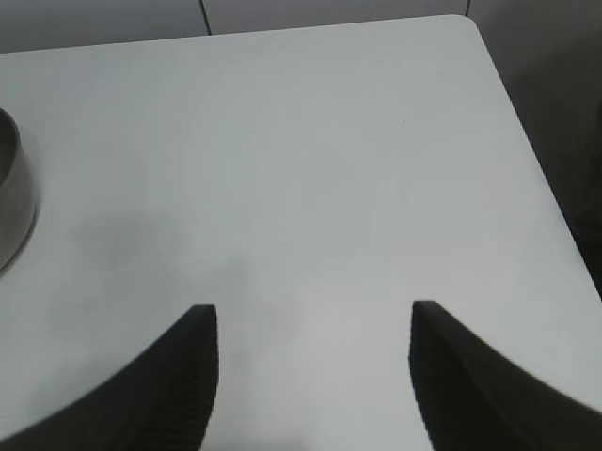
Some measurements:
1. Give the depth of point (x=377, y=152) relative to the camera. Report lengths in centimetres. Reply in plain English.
Measured from the camera, point (x=377, y=152) is 44.1cm away.
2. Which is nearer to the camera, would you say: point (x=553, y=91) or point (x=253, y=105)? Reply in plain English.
In the depth comparison of point (x=553, y=91) and point (x=253, y=105), the closer one is point (x=253, y=105).
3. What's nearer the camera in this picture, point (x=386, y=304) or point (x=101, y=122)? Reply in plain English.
Weighing point (x=386, y=304) against point (x=101, y=122) for camera distance, the nearer is point (x=386, y=304).
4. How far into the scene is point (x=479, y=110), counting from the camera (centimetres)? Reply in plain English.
Relative to the camera, point (x=479, y=110) sits at a depth of 47.2cm.
